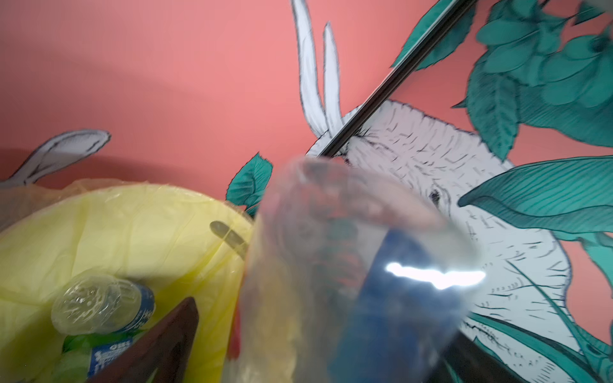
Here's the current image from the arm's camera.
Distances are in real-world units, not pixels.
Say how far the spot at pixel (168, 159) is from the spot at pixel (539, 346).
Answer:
90.3 centimetres
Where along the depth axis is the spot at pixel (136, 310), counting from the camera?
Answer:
31.3 centimetres
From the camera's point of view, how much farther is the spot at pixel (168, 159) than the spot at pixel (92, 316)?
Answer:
10.7 centimetres
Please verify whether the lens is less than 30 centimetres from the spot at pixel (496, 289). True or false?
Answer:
false
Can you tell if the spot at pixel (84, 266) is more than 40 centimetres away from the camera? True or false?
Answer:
false
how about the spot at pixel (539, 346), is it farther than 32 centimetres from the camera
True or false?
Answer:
true
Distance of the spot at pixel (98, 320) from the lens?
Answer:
27.7 centimetres
